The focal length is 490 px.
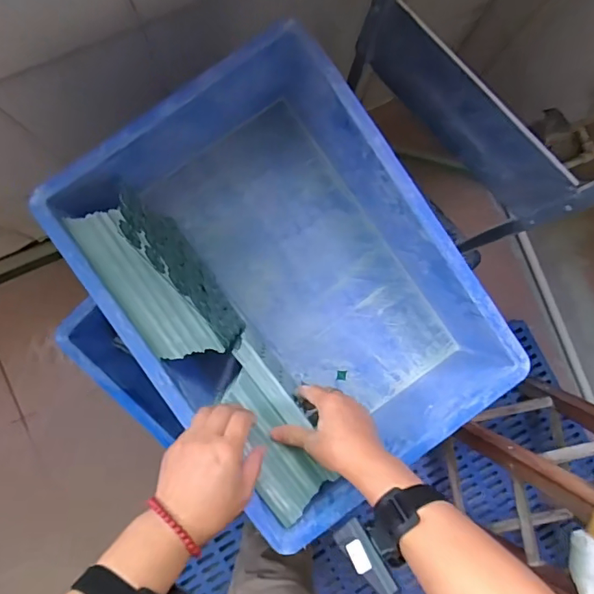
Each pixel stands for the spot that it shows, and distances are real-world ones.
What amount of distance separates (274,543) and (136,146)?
456mm

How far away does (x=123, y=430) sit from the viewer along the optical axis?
3.671 ft

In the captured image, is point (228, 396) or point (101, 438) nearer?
point (228, 396)

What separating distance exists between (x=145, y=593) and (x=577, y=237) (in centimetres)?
134.7

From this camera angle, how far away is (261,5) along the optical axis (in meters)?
0.611

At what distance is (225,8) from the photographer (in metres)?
0.599

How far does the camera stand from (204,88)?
52.2 cm

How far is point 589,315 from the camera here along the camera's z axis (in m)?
1.171

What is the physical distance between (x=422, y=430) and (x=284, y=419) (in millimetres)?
158

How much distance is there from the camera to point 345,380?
69.4 cm

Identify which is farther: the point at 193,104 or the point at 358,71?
the point at 358,71

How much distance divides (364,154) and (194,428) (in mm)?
348

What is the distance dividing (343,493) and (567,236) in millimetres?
1114

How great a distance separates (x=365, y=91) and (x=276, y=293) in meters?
0.620

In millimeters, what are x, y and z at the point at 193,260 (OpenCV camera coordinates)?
(-132, -47, 629)

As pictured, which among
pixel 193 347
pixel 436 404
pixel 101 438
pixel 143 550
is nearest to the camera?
pixel 143 550

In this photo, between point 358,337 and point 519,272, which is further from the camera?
point 519,272

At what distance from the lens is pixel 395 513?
16.29 inches

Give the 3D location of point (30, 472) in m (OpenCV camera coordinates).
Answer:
(-0.617, 0.408, 1.142)

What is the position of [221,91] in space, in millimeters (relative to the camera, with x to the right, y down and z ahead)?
(-85, -229, 547)

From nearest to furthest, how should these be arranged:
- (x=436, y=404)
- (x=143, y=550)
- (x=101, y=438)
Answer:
(x=143, y=550) < (x=436, y=404) < (x=101, y=438)

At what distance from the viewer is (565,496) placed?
638mm

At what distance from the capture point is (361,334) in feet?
2.279
